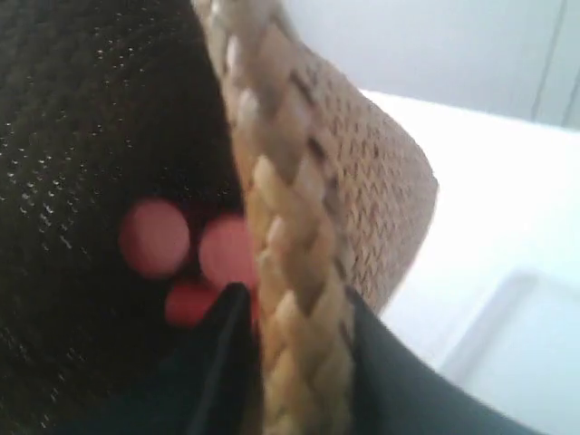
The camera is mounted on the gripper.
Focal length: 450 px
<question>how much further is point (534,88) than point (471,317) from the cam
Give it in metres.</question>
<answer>About 0.51 meters</answer>
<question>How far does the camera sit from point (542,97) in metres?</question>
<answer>About 0.90 meters</answer>
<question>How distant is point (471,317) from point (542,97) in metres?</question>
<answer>About 0.69 meters</answer>
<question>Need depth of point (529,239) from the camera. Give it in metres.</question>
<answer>About 0.43 meters</answer>
